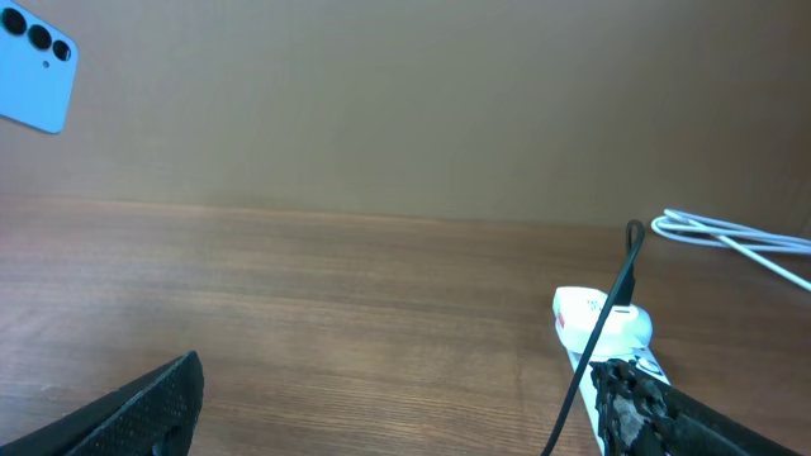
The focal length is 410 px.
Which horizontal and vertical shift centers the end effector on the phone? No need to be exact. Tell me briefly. The offset is 0.23 m to the left and 0.07 m up.
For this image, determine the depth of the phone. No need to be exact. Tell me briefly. It's roughly 0.26 m from the lens.
